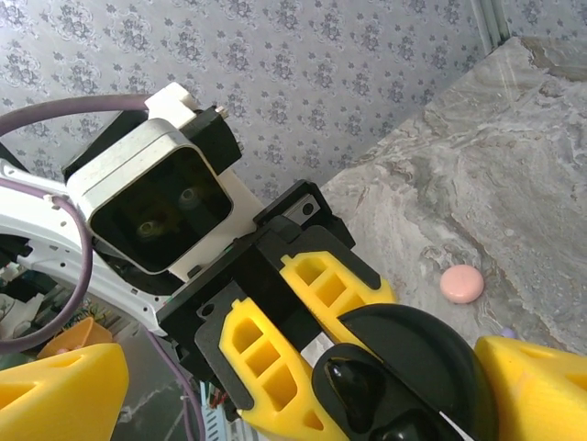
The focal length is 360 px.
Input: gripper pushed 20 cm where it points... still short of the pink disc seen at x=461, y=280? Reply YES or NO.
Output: YES
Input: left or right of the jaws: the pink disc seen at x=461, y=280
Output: right
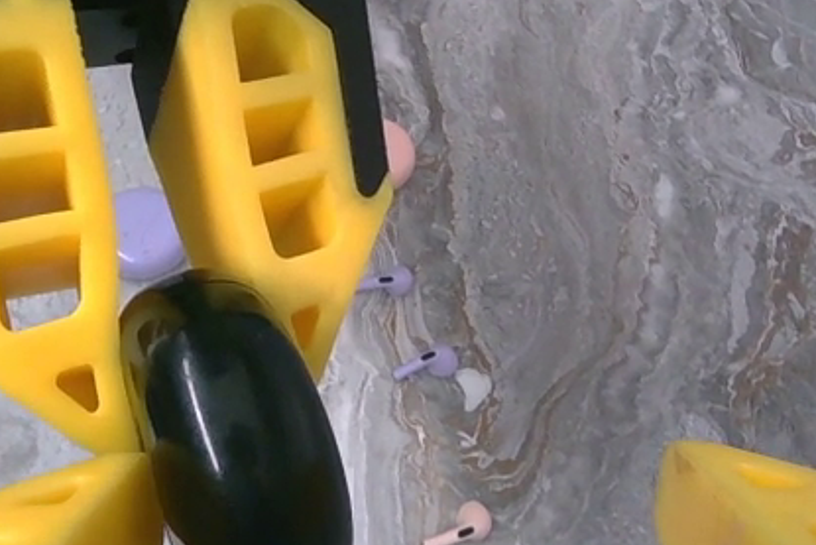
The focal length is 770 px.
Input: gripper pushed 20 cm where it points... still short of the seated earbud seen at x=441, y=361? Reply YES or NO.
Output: YES
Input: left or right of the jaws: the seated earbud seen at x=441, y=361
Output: right
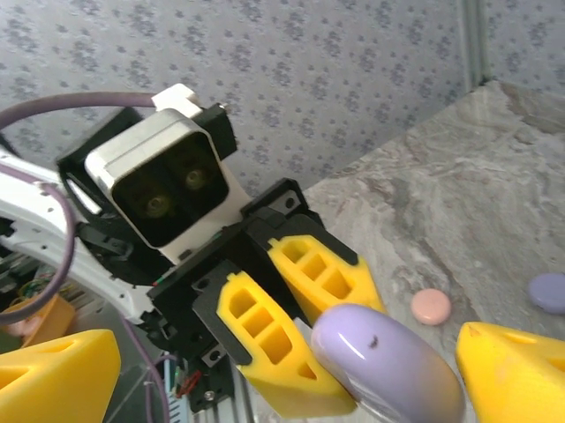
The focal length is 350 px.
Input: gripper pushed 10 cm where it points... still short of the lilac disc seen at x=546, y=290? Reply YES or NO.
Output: YES
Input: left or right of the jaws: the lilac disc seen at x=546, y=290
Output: right
